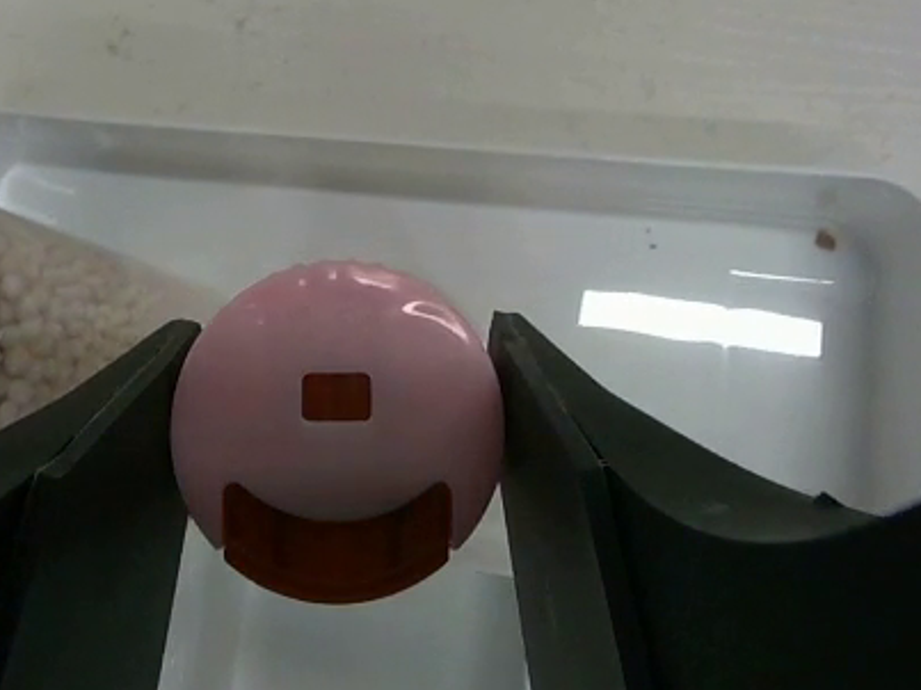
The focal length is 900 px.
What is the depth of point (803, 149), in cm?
25.1
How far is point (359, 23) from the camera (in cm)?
28.3
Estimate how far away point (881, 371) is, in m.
0.23
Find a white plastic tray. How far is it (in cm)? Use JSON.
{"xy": [755, 305], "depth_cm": 24.2}
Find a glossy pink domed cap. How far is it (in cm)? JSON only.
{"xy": [339, 410], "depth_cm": 12.5}
